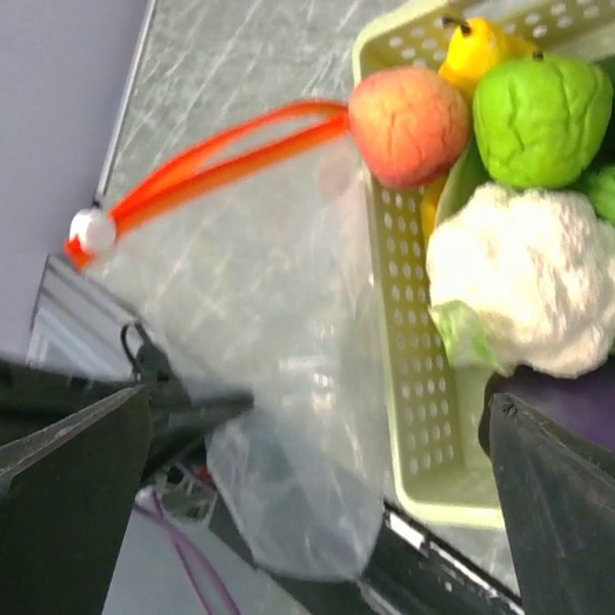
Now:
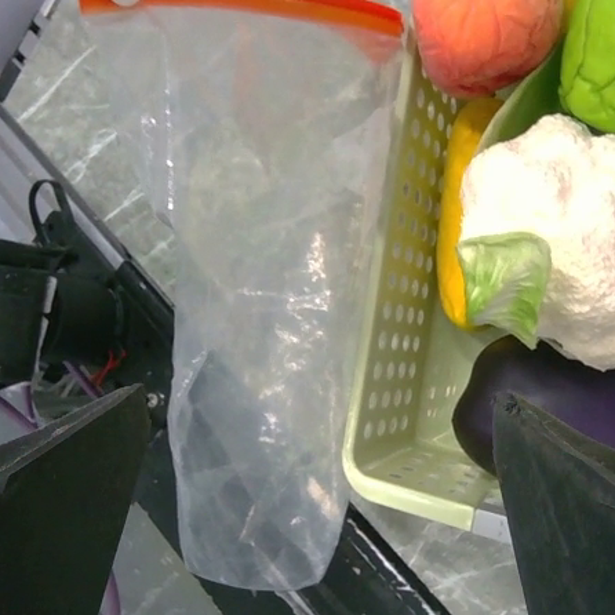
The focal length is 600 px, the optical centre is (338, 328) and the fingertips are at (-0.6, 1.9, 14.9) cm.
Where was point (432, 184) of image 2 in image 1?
[417, 254]
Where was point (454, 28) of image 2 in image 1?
[384, 153]
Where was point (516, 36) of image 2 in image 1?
[432, 144]
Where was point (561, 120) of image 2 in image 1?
[489, 189]
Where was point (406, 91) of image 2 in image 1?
[371, 198]
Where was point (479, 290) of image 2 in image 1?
[448, 341]
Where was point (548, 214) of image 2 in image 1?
[485, 271]
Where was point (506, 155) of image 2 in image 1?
[451, 229]
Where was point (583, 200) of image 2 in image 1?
[508, 255]
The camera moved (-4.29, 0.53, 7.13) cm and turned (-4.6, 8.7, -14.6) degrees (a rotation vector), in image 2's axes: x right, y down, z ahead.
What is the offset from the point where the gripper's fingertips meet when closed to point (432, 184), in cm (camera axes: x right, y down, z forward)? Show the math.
Match in image 1: (417, 254)
Lens distortion: small
Corrected for the turn = (417, 254) rotated by (4.6, -8.7, 14.6) degrees = (349, 217)
Parallax in x = 349 - 432 = -83 px
Pixels from centre = 349 - 338 = 11 px
Depth = (focal length * move right - pixels from centre * move ahead) / parallax = (600 * (-4.29) - 11 * 7.13) / (-83) = (-2574 - 78.43) / (-83) = -2652.43 / (-83) = 32.0 cm
Right of the camera = (x - centre x) * depth / focal length = (432 - 338) * 32.0 / 600 = 5.0 cm
Down from the camera = (y - centre y) * depth / focal length = (184 - 328) * 32.0 / 600 = -7.7 cm
From the fingertips = (right, down, depth) - fingertips = (5.0, -7.7, 32.0) - (-0.6, 1.9, 14.9) = (5.6, -9.6, 17.1) cm
Between the fingers? no
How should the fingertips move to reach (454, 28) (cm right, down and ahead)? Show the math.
Match in image 1: (384, 153)
Lens distortion: small
Corrected for the turn = (384, 153) rotated by (4.6, -8.7, 14.6) degrees = (343, 107)
Parallax in x = 343 - 454 = -111 px
Pixels from centre = 343 - 338 = 5 px
Depth = (focal length * move right - pixels from centre * move ahead) / parallax = (600 * (-4.29) - 5 * 7.13) / (-111) = (-2574 - 35.65) / (-111) = -2609.65 / (-111) = 23.5 cm
Right of the camera = (x - centre x) * depth / focal length = (454 - 338) * 23.5 / 600 = 4.5 cm
Down from the camera = (y - centre y) * depth / focal length = (28 - 328) * 23.5 / 600 = -11.8 cm
From the fingertips = (right, down, depth) - fingertips = (4.5, -11.8, 23.5) - (-0.6, 1.9, 14.9) = (5.1, -13.7, 8.6) cm
Between the fingers? no
